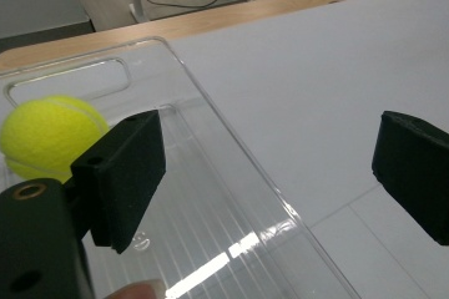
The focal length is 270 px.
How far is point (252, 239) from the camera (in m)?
0.199
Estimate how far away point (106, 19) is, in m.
1.687
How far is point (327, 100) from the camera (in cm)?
30.6
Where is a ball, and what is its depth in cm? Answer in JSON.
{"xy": [46, 136], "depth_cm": 17.1}
